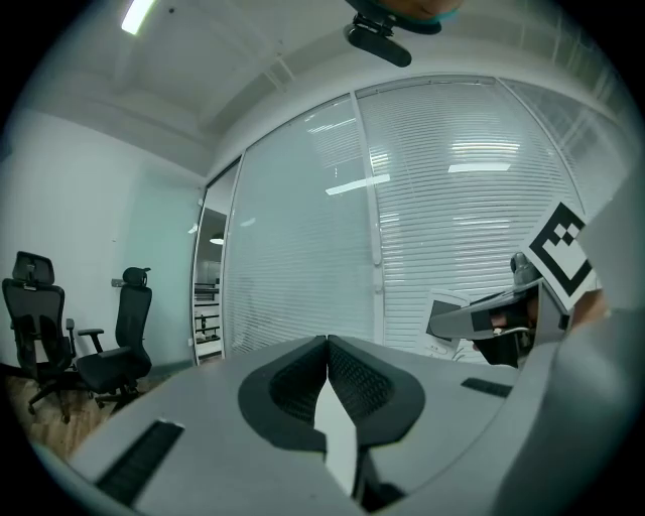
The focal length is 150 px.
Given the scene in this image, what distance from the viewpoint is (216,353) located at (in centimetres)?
160.0

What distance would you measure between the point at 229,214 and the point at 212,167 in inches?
46.89

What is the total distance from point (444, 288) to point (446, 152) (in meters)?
0.575

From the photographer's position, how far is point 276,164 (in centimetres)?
92.5

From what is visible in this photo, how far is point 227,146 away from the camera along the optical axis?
1.459 metres

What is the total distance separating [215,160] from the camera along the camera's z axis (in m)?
1.569

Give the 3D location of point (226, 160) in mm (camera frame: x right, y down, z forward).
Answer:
(-1106, -1112, 1359)

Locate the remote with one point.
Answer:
(447, 301)

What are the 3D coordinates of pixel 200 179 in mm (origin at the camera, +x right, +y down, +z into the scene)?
(-1642, -1051, 1539)

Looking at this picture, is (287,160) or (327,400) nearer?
(327,400)

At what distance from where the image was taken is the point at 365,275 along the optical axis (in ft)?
1.919

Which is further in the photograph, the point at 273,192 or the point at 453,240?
the point at 273,192

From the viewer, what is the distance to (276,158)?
3.073 feet

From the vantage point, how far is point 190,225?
1498 millimetres

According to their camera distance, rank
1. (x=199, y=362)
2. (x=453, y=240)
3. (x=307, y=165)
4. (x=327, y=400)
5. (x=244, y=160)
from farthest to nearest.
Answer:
(x=199, y=362)
(x=244, y=160)
(x=307, y=165)
(x=327, y=400)
(x=453, y=240)

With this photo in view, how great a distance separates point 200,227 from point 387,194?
210.1 centimetres

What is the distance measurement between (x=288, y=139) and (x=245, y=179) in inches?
18.75

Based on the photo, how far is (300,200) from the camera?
2.554 feet
